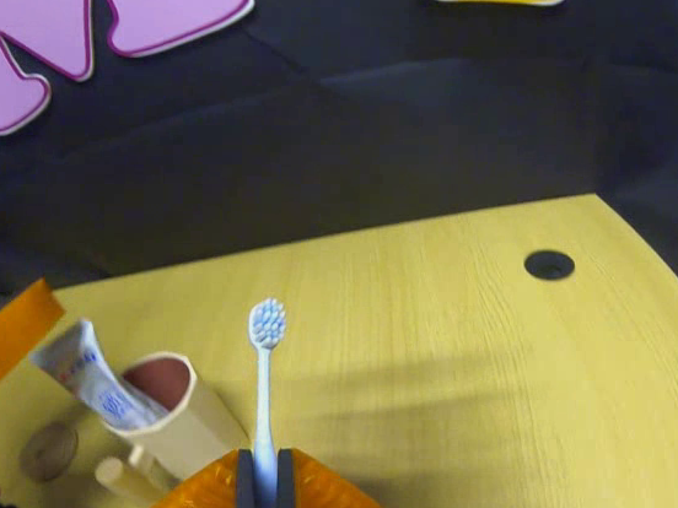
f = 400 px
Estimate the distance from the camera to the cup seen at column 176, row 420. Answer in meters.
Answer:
0.199 m
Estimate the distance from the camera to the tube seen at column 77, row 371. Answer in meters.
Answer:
0.190 m
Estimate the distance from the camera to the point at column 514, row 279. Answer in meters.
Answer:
0.361 m
